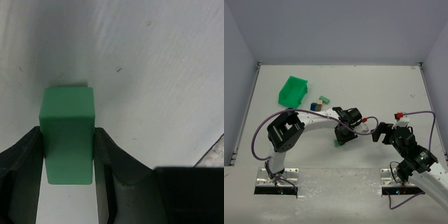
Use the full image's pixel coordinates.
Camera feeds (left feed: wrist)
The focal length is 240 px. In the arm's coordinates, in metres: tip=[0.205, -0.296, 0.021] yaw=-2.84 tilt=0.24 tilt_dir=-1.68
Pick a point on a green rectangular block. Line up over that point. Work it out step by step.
Green rectangular block: pixel (66, 133)
Where the gripper would land: (66, 143)
Gap right in the image ~ -0.001 m
Gap up in the image ~ 0.014 m
Image right, in the arm's axes = (cos(yaw), sin(yaw)) = (cos(-2.84), sin(-2.84)) = (-0.955, -0.297)
Image up, in the arm's axes = (-sin(yaw), cos(yaw)) = (0.297, -0.955)
Move = gap right * image right + gap up * image up = -0.001 * (-0.955, -0.297) + 0.014 * (0.297, -0.955) = (0.005, -0.013) m
Goal = tip + move = (0.205, -0.296) + (0.005, -0.013) = (0.210, -0.309) m
Distance to move = sqrt(0.005**2 + (-0.013)**2) = 0.014 m
Lined up before moving (within 0.02 m)? 0.014 < 0.02, so yes
